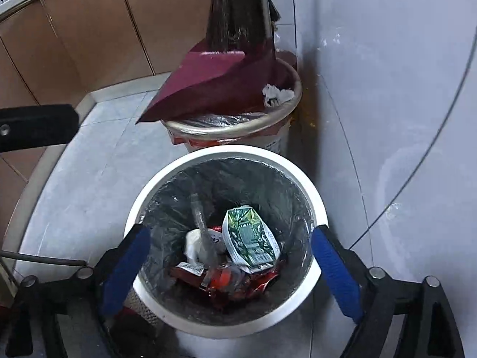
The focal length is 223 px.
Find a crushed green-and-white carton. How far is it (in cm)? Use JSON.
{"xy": [250, 237], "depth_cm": 34.7}
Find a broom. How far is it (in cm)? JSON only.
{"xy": [238, 17], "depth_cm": 22.3}
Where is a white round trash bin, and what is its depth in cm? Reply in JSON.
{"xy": [148, 190], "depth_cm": 29.9}
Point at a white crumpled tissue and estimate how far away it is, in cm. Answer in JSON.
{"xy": [195, 244], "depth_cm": 33.2}
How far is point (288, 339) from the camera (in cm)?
35.0
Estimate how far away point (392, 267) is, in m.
0.123
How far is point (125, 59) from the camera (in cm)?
85.6
